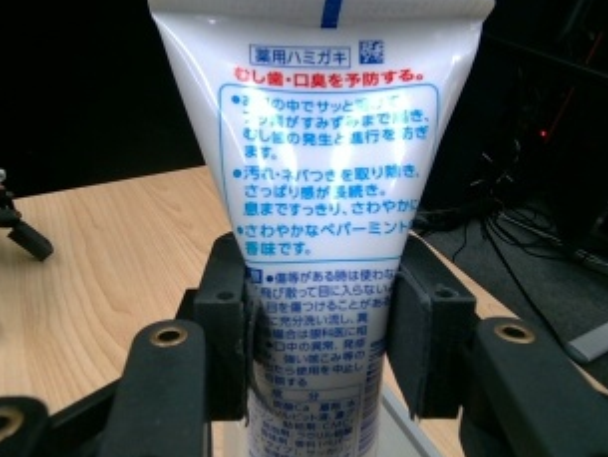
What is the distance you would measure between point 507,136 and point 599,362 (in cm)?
91.8

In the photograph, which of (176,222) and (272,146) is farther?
(176,222)

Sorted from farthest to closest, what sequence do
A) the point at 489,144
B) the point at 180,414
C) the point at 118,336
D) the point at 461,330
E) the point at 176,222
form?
1. the point at 489,144
2. the point at 176,222
3. the point at 118,336
4. the point at 461,330
5. the point at 180,414

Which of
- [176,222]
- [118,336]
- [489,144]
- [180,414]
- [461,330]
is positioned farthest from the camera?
[489,144]

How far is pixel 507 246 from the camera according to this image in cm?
175.4

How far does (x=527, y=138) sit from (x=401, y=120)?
2.049 meters

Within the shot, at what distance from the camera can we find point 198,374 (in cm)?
5.9

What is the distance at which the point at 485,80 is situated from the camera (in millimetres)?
1560

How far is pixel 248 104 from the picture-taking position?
76mm

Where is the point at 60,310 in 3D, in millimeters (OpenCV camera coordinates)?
(-215, 72, 369)

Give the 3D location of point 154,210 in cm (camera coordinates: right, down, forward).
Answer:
(-17.7, -2.1, 50.3)

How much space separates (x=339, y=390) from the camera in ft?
0.295

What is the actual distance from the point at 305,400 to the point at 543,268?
1826mm

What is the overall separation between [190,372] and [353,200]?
0.041 metres

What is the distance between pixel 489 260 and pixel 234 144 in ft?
5.746

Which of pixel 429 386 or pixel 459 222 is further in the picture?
pixel 459 222

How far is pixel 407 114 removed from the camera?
7.9cm

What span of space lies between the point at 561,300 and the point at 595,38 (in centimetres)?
96.3

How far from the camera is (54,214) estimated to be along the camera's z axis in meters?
0.469

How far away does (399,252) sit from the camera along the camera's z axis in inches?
3.37

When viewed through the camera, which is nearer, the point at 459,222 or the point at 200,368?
the point at 200,368

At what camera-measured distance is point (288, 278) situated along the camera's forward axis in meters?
0.083

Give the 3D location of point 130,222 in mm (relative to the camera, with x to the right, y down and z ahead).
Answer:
(-196, -7, 479)
